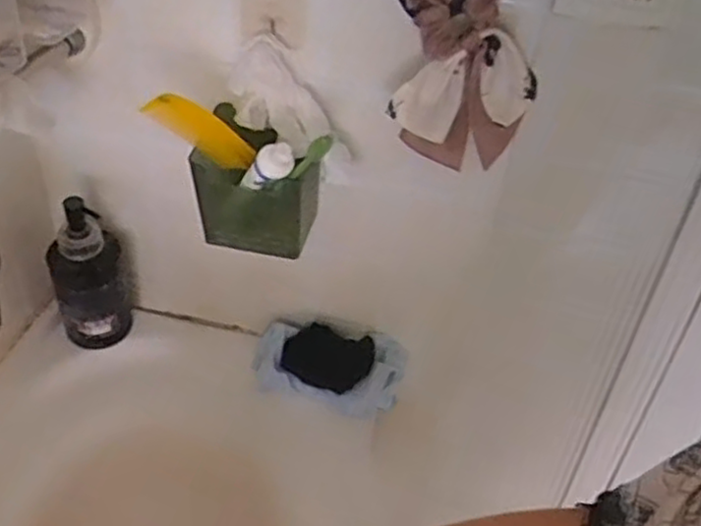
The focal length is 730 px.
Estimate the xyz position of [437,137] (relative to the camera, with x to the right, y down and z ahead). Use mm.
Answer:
(76, -110, 634)

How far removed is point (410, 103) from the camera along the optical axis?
0.607m

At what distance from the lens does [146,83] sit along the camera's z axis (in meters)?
0.723

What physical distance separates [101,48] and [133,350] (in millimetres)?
369

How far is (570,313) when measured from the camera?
94.6cm

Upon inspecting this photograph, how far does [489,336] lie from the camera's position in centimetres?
98.6

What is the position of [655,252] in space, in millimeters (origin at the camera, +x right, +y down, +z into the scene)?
(361, -13, 862)

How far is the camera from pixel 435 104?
1.985 feet

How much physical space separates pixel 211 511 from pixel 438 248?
1.303 ft

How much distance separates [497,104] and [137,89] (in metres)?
0.364

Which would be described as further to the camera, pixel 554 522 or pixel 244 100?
pixel 244 100

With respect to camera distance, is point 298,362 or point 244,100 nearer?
point 244,100

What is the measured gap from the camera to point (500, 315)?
0.958m

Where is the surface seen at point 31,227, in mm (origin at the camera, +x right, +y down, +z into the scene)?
(-374, -42, 851)

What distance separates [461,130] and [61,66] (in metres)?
0.406

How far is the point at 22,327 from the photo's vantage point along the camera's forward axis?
0.855 meters

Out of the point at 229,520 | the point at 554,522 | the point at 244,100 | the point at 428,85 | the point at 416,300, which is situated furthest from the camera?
the point at 416,300

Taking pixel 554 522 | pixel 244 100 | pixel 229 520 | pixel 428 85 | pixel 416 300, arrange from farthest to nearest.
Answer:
pixel 416 300
pixel 229 520
pixel 244 100
pixel 428 85
pixel 554 522

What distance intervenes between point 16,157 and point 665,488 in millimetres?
719

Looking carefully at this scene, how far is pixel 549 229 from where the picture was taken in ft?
2.865

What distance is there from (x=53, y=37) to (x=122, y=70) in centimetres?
13.0

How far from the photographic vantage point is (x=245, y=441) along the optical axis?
827 millimetres

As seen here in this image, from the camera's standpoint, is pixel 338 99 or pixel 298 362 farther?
pixel 298 362
